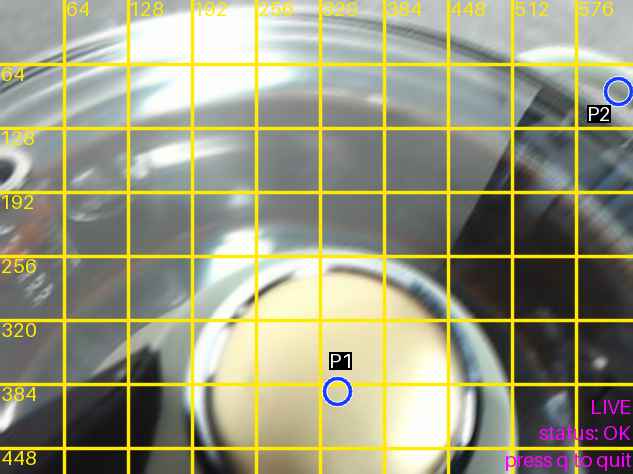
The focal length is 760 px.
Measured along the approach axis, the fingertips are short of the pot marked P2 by 127 millimetres.
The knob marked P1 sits 15 millimetres from the gripper's fingertips.
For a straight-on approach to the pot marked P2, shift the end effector 82 millimetres to the right and 24 millimetres up.
